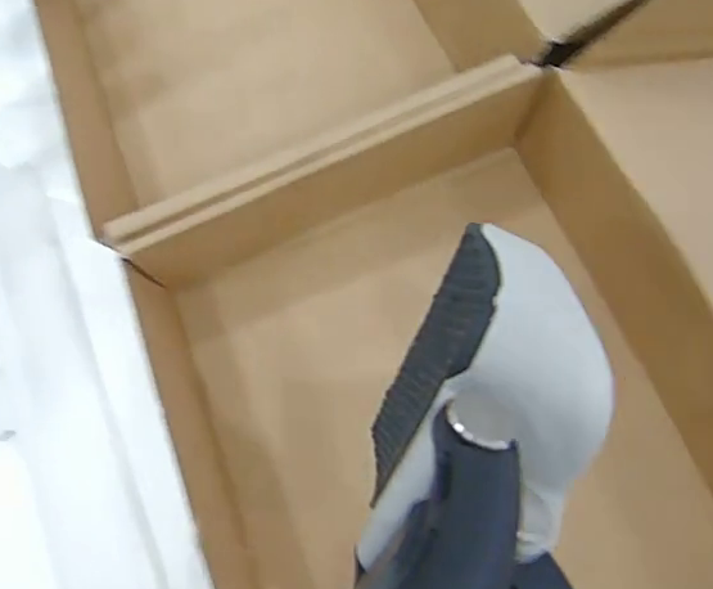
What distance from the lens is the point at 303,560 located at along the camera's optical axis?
313mm

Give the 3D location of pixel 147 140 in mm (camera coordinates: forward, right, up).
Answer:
(376, -134, 98)

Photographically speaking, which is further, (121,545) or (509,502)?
(121,545)

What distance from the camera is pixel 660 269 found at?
28.1cm

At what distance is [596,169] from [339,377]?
0.15 m

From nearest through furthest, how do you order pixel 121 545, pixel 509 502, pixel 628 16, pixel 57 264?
pixel 509 502 < pixel 628 16 < pixel 121 545 < pixel 57 264

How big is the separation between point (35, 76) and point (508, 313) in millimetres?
431

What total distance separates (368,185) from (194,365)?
13.4cm

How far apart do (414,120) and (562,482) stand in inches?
8.85

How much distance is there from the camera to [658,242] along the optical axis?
10.86 inches

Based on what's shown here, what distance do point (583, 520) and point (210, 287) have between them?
0.21 metres

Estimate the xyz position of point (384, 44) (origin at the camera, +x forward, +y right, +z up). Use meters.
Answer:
(0.372, 0.015, 0.147)

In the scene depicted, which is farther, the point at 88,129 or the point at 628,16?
the point at 88,129

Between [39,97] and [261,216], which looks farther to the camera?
[39,97]

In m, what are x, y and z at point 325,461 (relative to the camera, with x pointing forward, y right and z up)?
(0.323, -0.018, -0.084)

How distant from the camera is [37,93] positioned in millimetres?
398

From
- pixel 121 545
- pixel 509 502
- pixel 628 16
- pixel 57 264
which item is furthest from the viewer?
pixel 57 264

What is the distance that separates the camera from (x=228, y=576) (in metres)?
0.27

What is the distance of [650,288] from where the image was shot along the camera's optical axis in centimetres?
29.2

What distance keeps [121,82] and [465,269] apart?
361 millimetres

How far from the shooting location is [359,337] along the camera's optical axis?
0.34 meters

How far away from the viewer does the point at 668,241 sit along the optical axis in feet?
0.88

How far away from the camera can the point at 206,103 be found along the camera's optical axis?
377mm
